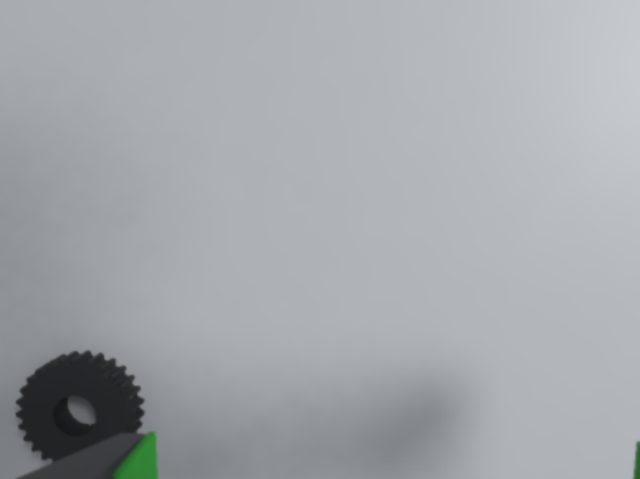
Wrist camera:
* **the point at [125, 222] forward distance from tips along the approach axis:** 0.080m
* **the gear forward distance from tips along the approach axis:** 0.070m
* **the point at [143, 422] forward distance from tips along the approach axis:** 0.079m
